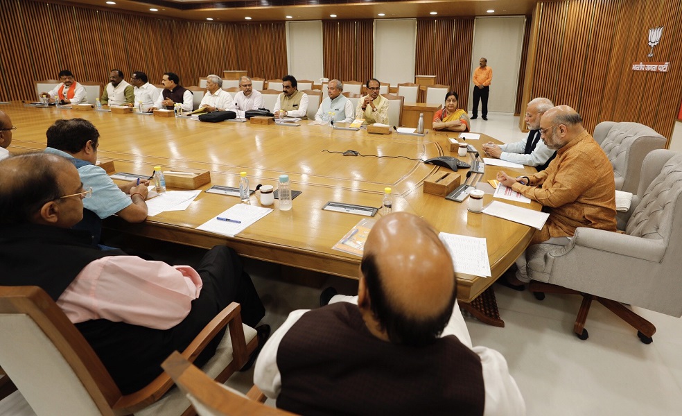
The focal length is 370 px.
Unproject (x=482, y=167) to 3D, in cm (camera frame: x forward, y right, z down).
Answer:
(271, 103, -30)

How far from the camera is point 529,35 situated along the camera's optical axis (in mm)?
8961

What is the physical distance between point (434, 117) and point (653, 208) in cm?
270

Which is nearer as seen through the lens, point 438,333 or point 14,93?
point 438,333

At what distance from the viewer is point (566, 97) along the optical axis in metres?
7.48

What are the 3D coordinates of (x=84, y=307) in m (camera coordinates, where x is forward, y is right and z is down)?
(1.03, -0.71, 0.28)

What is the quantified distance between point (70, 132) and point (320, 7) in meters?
7.82

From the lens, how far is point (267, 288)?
2.46 m

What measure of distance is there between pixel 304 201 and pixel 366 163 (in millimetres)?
921

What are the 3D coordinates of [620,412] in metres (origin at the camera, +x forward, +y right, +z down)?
(1.61, 1.21, 0.88)

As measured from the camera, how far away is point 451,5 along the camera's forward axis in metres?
7.96

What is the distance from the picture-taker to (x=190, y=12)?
9.52 m

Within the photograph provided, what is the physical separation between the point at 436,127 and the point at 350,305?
11.8ft

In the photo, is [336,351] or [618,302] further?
[618,302]

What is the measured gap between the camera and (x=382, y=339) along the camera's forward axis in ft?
2.34

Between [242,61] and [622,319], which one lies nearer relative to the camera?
[622,319]

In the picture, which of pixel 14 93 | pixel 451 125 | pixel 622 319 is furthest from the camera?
pixel 14 93

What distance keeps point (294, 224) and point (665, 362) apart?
1977 millimetres

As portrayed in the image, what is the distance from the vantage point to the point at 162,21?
1035cm

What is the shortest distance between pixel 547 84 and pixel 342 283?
23.8ft

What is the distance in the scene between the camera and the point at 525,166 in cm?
290

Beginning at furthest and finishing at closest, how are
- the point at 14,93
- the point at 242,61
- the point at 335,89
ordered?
the point at 242,61 > the point at 14,93 > the point at 335,89

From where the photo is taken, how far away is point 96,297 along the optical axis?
3.41 ft
